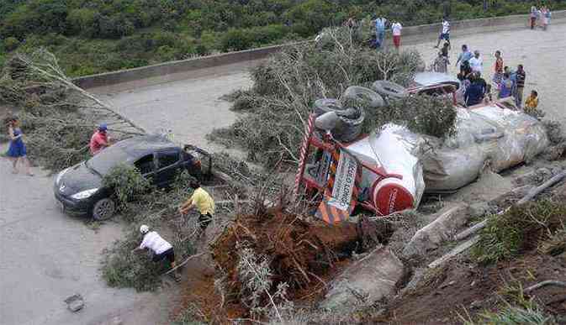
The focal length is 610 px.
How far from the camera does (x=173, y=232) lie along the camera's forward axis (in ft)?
35.9

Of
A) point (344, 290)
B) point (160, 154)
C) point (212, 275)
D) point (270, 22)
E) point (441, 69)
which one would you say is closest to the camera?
point (344, 290)

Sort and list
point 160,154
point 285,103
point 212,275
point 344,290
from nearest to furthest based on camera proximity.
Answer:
point 344,290 < point 212,275 < point 160,154 < point 285,103

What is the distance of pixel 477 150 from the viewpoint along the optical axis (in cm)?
1189

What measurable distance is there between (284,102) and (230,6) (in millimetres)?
19990

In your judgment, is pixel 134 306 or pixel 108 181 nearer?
pixel 134 306

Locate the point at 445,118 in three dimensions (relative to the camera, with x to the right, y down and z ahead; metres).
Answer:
(3.01, -0.81, 11.41)

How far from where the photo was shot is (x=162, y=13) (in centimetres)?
3221

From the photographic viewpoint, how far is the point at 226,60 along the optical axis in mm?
21560

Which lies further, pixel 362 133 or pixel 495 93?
pixel 495 93

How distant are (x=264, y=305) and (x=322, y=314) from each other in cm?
115

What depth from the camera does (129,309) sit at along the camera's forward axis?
9.10 metres

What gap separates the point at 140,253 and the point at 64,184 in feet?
8.71

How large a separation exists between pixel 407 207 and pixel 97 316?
17.1 feet

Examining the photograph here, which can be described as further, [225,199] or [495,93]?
[495,93]

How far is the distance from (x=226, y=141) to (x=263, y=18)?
60.2 ft

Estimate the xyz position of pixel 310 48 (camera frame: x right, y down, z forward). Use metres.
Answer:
(0.80, -3.29, 17.67)

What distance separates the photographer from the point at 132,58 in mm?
26060

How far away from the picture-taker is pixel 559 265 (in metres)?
6.57

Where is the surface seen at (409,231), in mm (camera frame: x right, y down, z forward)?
(1989, 1080, 9634)

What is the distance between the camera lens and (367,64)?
1592cm

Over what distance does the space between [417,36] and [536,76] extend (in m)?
6.51

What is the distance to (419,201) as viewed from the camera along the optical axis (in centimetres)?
1073
